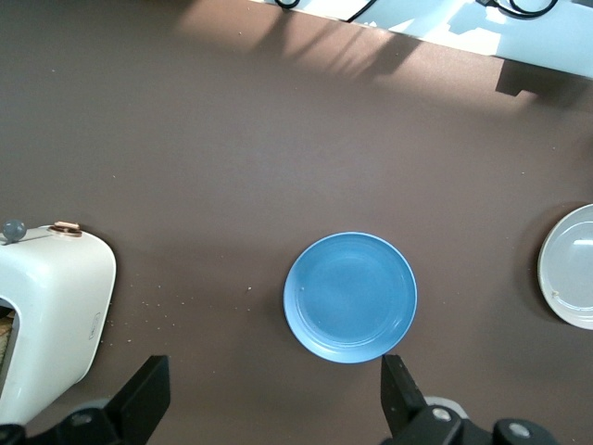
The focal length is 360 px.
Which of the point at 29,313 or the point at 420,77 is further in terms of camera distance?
the point at 420,77

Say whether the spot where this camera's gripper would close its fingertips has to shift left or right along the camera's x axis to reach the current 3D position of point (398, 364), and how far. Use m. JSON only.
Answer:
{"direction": "right", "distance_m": 0.048}

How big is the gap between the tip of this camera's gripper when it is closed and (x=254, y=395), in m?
0.448

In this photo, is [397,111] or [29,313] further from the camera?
[397,111]

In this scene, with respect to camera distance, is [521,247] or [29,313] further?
[521,247]

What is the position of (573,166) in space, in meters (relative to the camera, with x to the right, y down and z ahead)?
(0.433, -0.095, 0.564)

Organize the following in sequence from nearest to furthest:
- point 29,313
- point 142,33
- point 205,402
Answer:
point 29,313 → point 142,33 → point 205,402

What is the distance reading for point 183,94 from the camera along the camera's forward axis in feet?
1.711

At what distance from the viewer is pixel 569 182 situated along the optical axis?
1.855 ft

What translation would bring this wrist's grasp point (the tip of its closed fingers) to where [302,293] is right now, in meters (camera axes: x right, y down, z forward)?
(0.015, 0.040, 0.381)

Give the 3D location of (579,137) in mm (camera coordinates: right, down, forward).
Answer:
(442, -140, 561)

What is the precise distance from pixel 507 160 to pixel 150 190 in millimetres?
548

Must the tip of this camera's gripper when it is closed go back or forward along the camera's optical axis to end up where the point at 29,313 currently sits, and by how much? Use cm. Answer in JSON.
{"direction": "forward", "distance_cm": 20.7}

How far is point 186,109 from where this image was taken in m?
0.523

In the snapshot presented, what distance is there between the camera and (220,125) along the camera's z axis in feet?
1.731

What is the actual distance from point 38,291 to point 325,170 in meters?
0.387

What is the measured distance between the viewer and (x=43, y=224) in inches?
20.57

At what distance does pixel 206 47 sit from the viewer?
20.44 inches

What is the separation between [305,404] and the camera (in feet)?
1.855

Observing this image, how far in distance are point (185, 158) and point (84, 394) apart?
0.391 metres

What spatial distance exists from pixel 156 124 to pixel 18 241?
0.232m

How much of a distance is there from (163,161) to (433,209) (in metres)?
0.414

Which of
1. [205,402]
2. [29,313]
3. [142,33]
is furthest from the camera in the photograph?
[205,402]

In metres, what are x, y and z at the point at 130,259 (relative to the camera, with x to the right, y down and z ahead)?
(-0.252, 0.049, 0.533)

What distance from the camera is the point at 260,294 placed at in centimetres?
54.9

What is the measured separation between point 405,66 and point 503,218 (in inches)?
11.09

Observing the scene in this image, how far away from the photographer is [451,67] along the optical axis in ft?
1.783
